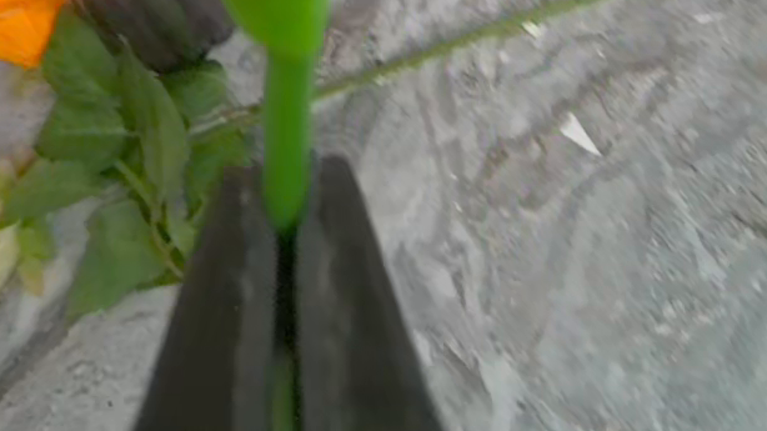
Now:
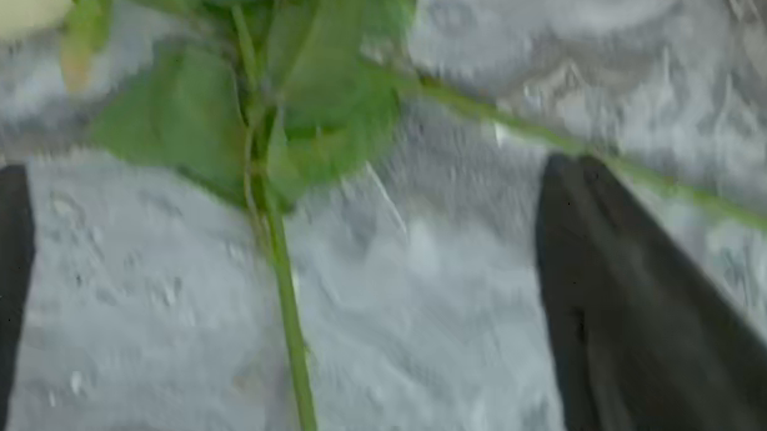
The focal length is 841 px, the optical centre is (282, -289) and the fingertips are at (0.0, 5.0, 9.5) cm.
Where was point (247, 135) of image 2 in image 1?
[158, 233]
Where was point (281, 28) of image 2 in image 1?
[148, 151]
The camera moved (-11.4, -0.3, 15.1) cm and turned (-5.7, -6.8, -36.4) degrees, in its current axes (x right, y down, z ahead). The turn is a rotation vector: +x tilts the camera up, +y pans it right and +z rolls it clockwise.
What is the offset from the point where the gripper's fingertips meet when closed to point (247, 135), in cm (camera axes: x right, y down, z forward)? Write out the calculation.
Same point in image 1: (158, 233)
Lens distortion: small, but non-square pixels can throw off triangulation
Depth by eye ≈ 27.5 cm
Right of the camera ≈ -1.1 cm
Down from the camera ≈ 13.0 cm
Offset = (right, down, depth) − fingertips = (-1.1, 13.0, 27.5) − (0.0, 5.0, 9.5) = (-1.1, 8.0, 18.0) cm
Would the fingertips close on that exact spot? no
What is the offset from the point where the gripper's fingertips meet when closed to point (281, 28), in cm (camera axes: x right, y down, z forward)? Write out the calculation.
Same point in image 1: (148, 151)
Lens distortion: small, but non-square pixels can throw off triangulation
Depth by eye ≈ 28.6 cm
Right of the camera ≈ 0.0 cm
Down from the camera ≈ 10.1 cm
Offset = (right, down, depth) − fingertips = (0.0, 10.1, 28.6) − (0.0, 5.0, 9.5) = (0.0, 5.1, 19.1) cm
Would the fingertips close on that exact spot? no
